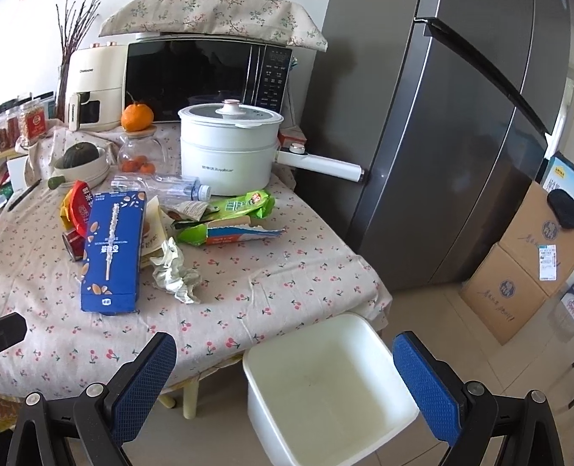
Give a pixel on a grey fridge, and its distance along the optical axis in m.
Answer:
[445,123], 0.485 m

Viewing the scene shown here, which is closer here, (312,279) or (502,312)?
(312,279)

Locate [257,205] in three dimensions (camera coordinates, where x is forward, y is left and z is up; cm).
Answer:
(42.6, 4.7, 4.5)

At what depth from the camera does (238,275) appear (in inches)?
15.15

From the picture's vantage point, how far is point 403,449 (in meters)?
0.423

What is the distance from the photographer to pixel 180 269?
1.167 ft

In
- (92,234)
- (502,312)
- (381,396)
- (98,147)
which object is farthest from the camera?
(502,312)

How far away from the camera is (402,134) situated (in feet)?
1.599

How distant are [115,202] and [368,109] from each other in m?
0.596

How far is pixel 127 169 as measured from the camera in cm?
58.2

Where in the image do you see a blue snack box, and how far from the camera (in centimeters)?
(114, 250), 30.4 centimeters

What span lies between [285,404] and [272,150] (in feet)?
1.842

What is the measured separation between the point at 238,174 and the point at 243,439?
565 mm

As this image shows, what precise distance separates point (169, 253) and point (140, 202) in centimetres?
10.0

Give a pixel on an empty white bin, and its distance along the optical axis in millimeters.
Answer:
(326,398), 493 millimeters

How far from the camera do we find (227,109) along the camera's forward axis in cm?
52.3

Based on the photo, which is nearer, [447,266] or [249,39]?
[249,39]

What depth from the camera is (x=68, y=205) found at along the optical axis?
1.025 feet

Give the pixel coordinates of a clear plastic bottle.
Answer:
[161,186]

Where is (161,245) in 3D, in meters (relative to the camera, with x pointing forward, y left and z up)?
(0.350, 0.183, -0.016)

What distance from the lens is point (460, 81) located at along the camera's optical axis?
42.4 cm

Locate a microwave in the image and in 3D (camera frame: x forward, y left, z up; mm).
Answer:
(203,76), at (590, 221, 429)

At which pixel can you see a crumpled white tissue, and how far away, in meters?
[176,273], 0.317 meters
